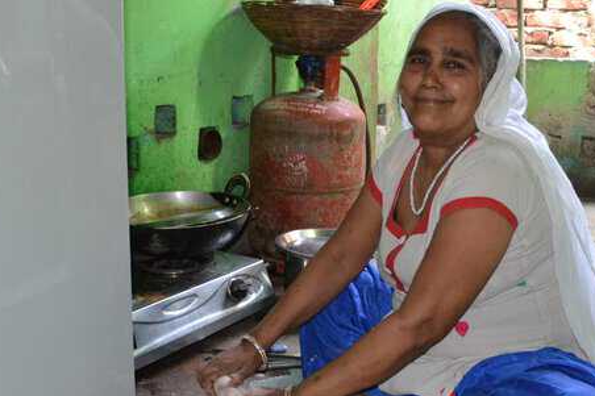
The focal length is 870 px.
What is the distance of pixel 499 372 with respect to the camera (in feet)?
5.95

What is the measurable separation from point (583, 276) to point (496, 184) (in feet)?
0.94

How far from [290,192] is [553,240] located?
67.0 inches

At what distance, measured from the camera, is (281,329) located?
2.08 meters

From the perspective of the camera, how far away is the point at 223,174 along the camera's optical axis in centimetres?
362

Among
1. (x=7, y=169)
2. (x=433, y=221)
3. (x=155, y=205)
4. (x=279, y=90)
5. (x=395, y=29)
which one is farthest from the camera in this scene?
(x=395, y=29)

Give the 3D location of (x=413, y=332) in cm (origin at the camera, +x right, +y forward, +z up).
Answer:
(23, 171, -27)

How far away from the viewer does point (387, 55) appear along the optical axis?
504cm

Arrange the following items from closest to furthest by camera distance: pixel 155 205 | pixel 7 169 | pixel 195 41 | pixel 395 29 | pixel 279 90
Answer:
pixel 7 169, pixel 155 205, pixel 195 41, pixel 279 90, pixel 395 29

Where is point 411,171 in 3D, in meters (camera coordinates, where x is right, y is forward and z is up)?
(0.26, 2.01, 0.06)

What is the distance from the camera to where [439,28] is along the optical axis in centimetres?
180

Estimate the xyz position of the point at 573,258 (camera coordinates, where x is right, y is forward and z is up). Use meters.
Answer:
(0.58, 1.80, -0.13)

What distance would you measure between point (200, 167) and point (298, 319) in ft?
4.75

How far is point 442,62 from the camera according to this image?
70.7 inches

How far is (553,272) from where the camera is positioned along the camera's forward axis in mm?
1880

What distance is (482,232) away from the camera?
172 cm

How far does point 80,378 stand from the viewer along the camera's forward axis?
1.84m

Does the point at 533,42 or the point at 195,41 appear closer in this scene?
the point at 195,41

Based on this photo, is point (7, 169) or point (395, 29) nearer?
point (7, 169)

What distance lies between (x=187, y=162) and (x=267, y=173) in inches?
12.3

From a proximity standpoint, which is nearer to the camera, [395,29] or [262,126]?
[262,126]

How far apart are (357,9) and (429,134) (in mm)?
1509

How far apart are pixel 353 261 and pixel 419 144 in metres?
0.34
